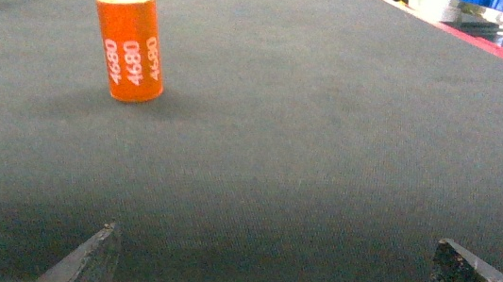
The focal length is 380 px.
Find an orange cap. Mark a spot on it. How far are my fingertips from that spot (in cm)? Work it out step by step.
Where the fingertips would meet: pixel (260, 240), depth ~ 10.1 cm
Orange cap: pixel (126, 11), depth ~ 28.2 cm
Ahead = object depth - fingertip depth = 28.2 - 10.1 = 18.1 cm
Right of the fingertips ~ -8.3 cm
Down from the fingertips ~ -13.0 cm
Straight-line distance = sqrt(ahead**2 + right**2 + down**2) = sqrt(18.1**2 + (-8.3)**2 + (-13.0)**2) = 23.8 cm
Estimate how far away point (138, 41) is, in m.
0.29
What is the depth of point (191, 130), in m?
0.28
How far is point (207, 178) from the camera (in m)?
0.24
